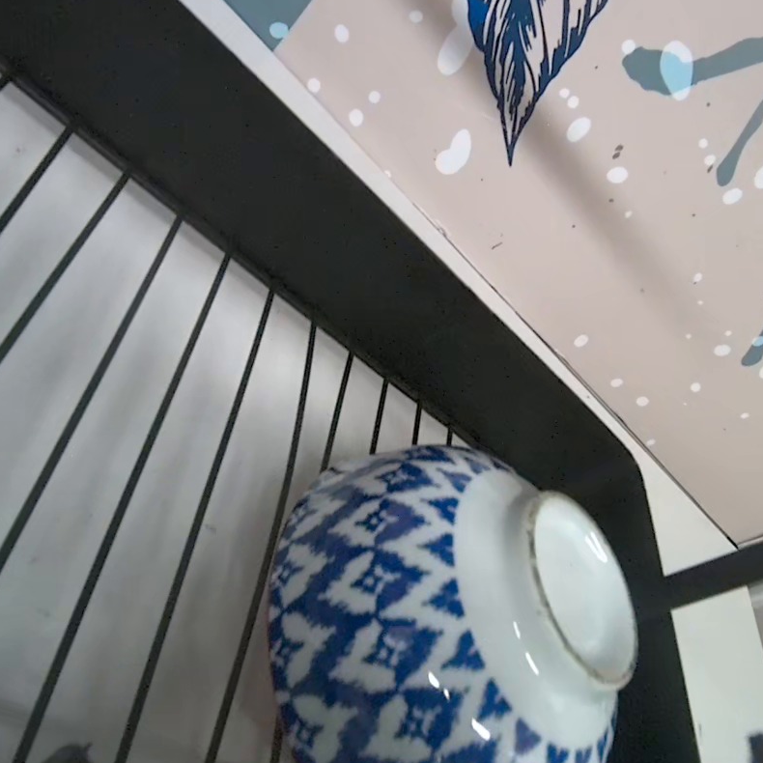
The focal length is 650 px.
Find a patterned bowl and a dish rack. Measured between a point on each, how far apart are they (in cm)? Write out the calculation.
Patterned bowl: pixel (449, 628), depth ≈ 14.9 cm
Dish rack: pixel (43, 174), depth ≈ 17.6 cm
Difference across the image ≈ 15.2 cm
Depth difference = 17.6 - 14.9 = 2.7 cm
Distance = √(difference across the image² + depth difference²) = √(15.2² + 2.7²) = 15.4 cm
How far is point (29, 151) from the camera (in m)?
0.186
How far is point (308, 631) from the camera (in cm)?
15.5
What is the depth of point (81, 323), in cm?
17.1
